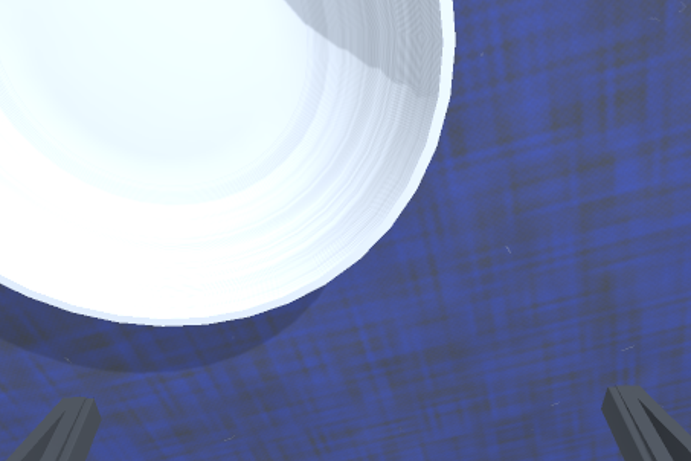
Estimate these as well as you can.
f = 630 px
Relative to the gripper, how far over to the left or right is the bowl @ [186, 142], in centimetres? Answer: I'd say 4.8 centimetres to the left.
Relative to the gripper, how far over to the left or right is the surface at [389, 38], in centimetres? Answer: I'd say 1.2 centimetres to the right.
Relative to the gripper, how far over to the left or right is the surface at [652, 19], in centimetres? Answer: I'd say 8.8 centimetres to the right.
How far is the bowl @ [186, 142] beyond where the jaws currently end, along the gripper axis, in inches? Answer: 4.1 inches along the approach axis.
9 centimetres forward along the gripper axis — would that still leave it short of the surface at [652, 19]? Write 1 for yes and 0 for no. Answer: 1
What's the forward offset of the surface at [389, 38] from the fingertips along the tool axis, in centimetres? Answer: 9.3 centimetres more.
